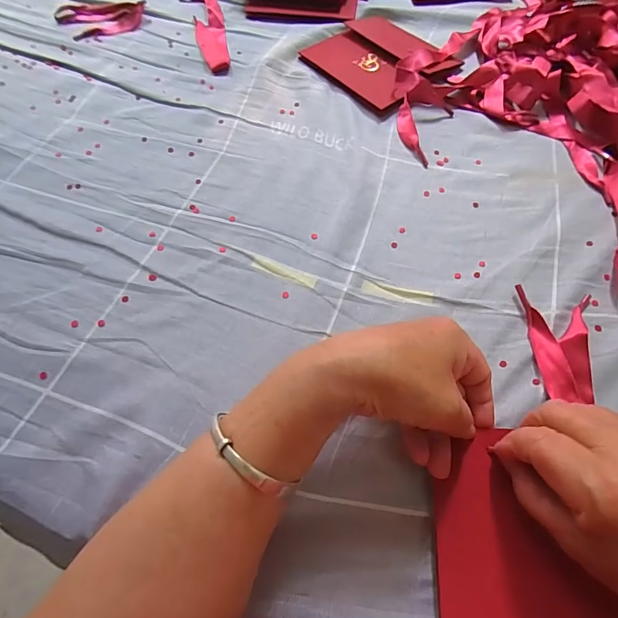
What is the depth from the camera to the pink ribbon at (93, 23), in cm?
51.0
